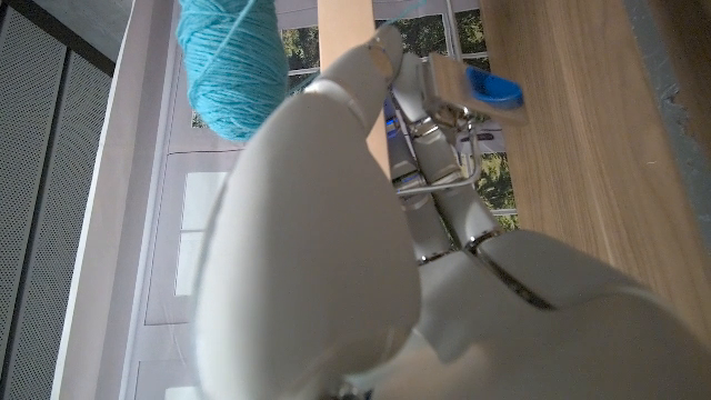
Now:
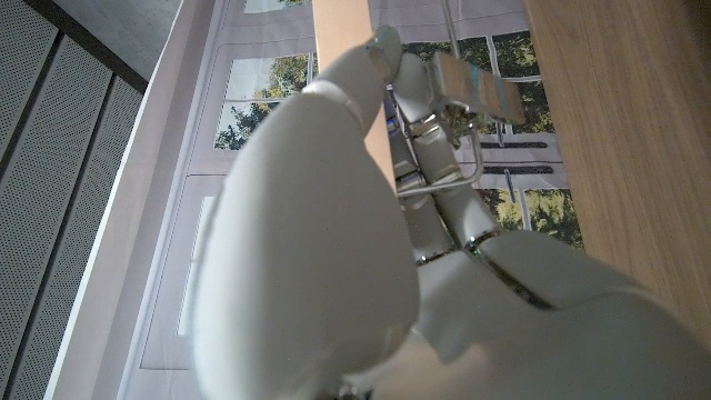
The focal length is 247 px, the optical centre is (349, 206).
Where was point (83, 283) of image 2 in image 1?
[79, 258]
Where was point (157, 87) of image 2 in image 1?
[125, 66]
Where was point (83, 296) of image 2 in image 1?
[81, 269]
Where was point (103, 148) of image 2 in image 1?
[68, 130]
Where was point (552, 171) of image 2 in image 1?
[493, 138]
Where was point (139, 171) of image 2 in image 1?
[119, 152]
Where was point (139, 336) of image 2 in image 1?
[140, 299]
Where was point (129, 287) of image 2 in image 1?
[124, 259]
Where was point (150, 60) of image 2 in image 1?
[107, 33]
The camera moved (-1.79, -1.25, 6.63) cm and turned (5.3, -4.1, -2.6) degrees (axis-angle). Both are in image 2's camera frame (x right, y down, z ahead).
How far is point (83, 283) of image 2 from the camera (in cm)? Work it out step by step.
Match in image 1: (79, 258)
Lens distortion: small
With the camera's turn undone = (79, 258) rotated by (-5.3, 4.1, 2.6) degrees = (108, 266)
Parallax in x = 108 − 83 = 25 px
Pixels from centre = 108 − 349 = -241 px
Depth = (focal length × move right − pixels from centre × move ahead) ÷ parallax = (247 × (-1.79) − (-241) × 6.63) ÷ 25 = (-442.13 − (-1597.83)) ÷ 25 = 1155.7 ÷ 25 = 46.2 cm
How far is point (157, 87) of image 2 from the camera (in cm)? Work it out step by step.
Match in image 1: (125, 66)
Lens distortion: small, but non-square pixels can throw off triangulation
Depth ≈ 61.1 cm
